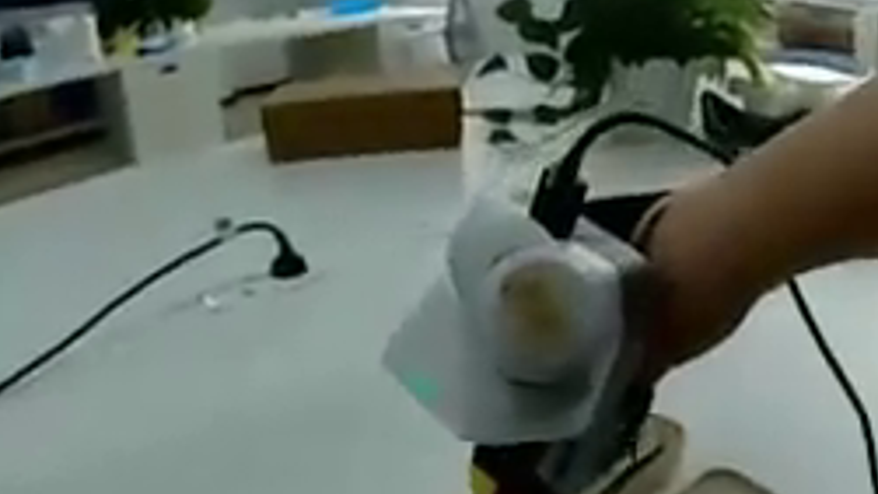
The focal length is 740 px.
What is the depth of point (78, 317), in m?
0.667
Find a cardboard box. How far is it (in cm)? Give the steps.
Position in the image: (351, 113)
Opposite edges: (264, 123), (460, 108)
Size in pixels = √((460 − 264)² + (123 − 108)²) = 197 px
True size ≈ 29.5 cm
Depth = focal length × true size / size in pixels = 740 × 29.5 / 197 = 110.8 cm
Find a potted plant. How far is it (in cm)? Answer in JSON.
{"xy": [662, 8], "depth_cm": 99.9}
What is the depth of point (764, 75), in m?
1.089
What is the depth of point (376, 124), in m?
1.087
